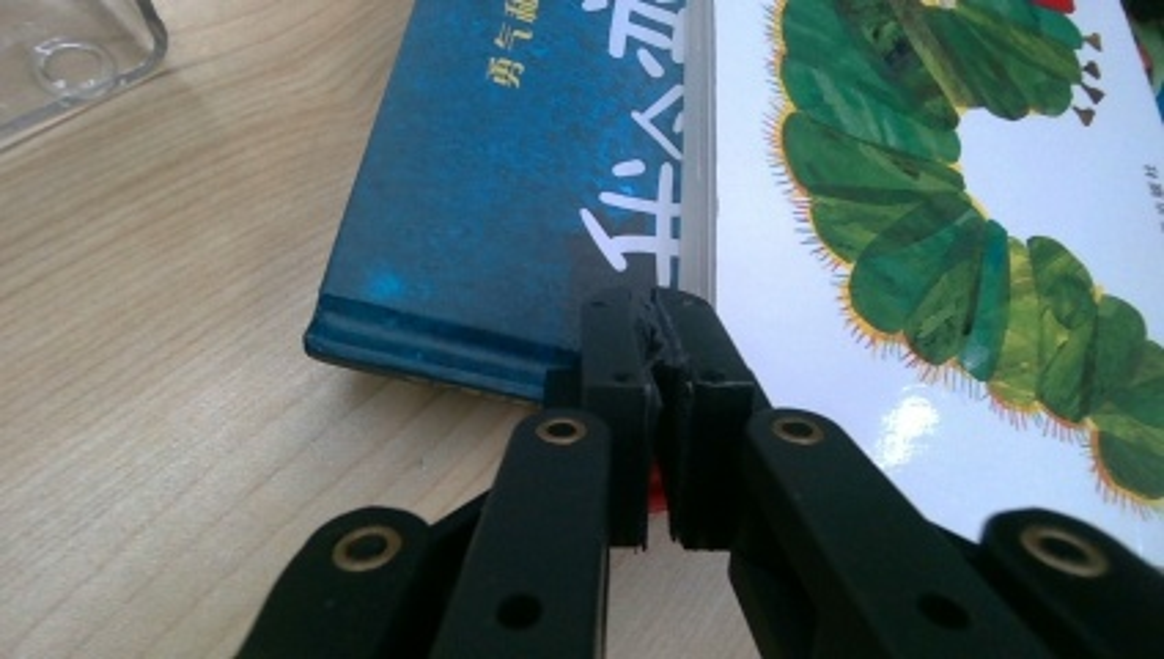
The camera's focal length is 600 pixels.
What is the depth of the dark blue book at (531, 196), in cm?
12.1
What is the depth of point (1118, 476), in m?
0.12
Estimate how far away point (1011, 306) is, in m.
0.12
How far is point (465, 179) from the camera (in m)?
0.12
